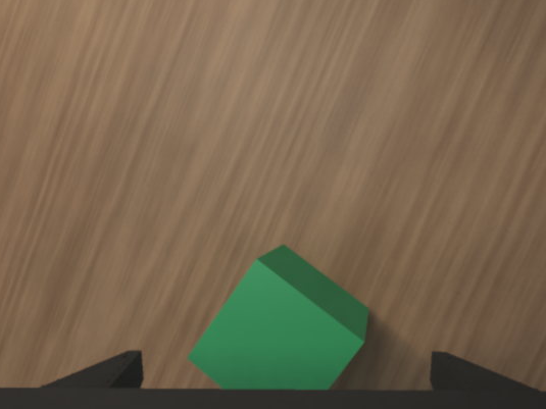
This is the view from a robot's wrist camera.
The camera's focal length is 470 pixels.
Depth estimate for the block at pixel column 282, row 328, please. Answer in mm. Around 161 mm
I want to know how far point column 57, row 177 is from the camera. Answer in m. Around 0.232 m
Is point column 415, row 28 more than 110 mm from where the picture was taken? Yes
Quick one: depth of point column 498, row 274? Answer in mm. Around 187 mm
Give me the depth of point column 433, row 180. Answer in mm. Around 191 mm
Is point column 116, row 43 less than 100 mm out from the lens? No
